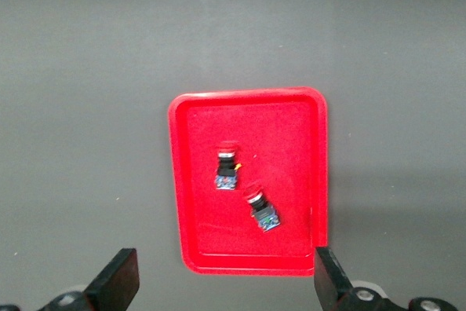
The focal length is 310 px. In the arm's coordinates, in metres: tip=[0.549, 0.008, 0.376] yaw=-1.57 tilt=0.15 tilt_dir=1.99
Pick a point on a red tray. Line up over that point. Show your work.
Red tray: pixel (278, 126)
Spot straight below the gripper: (269, 155)
Error right in the picture: about 0.015 m
Error up in the picture: about 0.052 m
Picture right, in the arm's axes = (cos(yaw), sin(yaw)) = (cos(-1.57), sin(-1.57)) = (0.001, -1.000)
Picture up, in the arm's axes = (-sin(yaw), cos(yaw)) = (1.000, 0.001)
Move = error right * picture right + error up * picture up = 0.015 * (0.001, -1.000) + 0.052 * (1.000, 0.001) = (0.052, -0.015) m
New position = tip + move = (0.549, 0.008) + (0.052, -0.015) = (0.601, -0.007) m
Length of the move = sqrt(0.052^2 + (-0.015)^2) = 0.054 m
Lined up before the move (within 0.02 m)? 0.054 >= 0.02, so no
